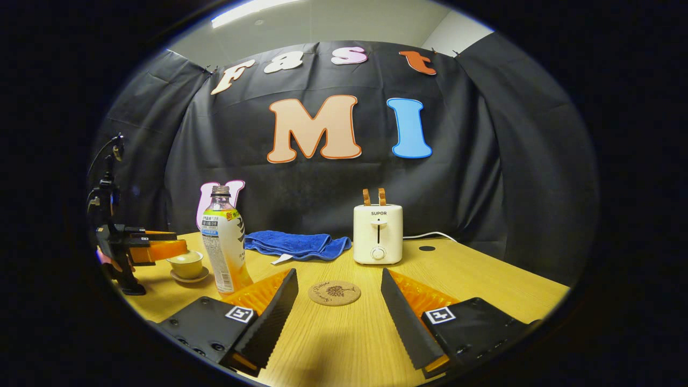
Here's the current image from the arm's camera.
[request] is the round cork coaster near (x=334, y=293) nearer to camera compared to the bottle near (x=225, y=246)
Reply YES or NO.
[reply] NO.
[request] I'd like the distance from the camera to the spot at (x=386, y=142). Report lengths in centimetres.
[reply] Looks like 64.3 cm.
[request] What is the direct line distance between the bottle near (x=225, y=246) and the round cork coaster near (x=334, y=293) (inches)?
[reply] 7.8 in or so.
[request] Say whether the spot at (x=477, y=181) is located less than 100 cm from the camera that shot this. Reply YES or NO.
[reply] YES.
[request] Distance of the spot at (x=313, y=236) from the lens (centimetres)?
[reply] About 60.8 cm.
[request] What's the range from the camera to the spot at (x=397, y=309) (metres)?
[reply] Depth: 0.093 m.
